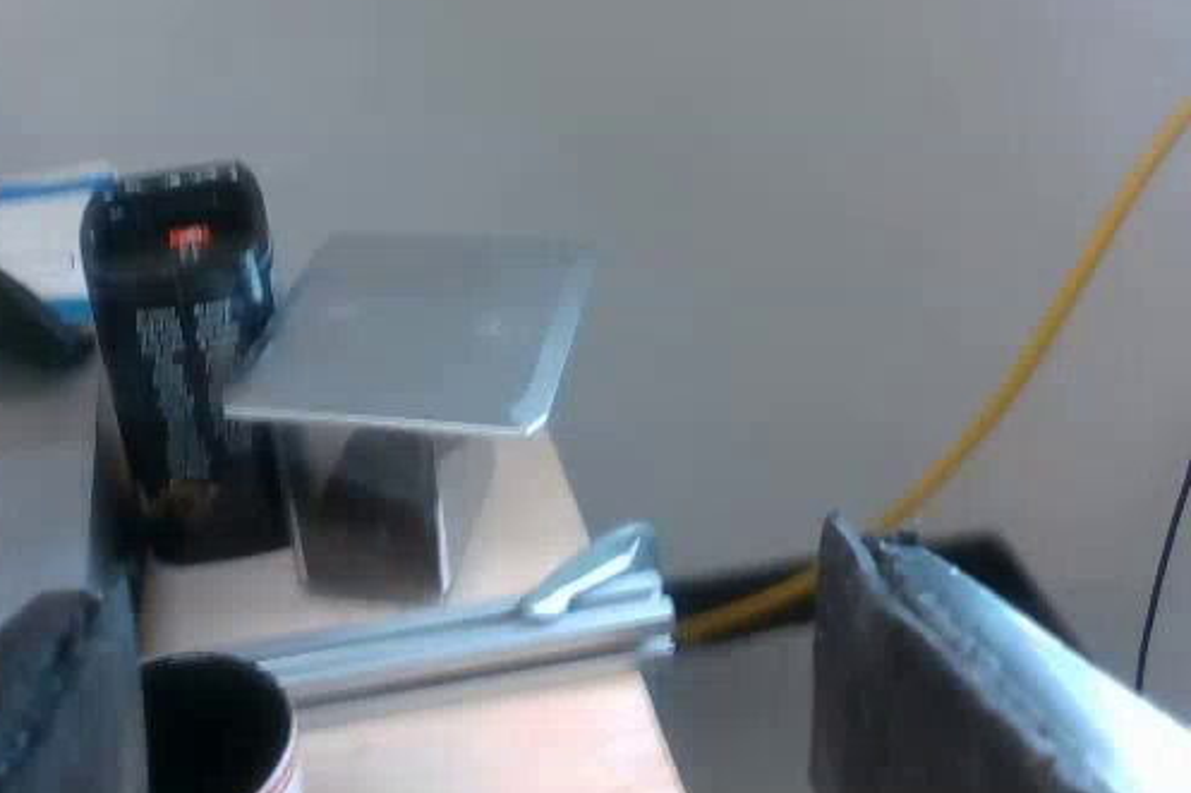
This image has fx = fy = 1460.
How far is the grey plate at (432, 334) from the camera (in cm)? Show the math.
Physical span ≈ 13.6 cm
Edge pixels: (274, 327), (571, 338)
Apparent span = sqrt((571 - 274)^2 + (338 - 327)^2) = 297 px
Distance = focal length * physical span / apparent span = 1460 * 13.6 / 297 = 66.9 cm
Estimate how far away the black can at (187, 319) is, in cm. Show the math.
Physical span ≈ 18.6 cm
Edge pixels: (163, 173), (227, 556)
Apparent span = sqrt((227 - 163)^2 + (556 - 173)^2) = 388 px
Distance = focal length * physical span / apparent span = 1460 * 18.6 / 388 = 70.0 cm
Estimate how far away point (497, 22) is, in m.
1.149
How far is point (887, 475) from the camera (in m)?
1.494
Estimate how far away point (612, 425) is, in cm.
139.5
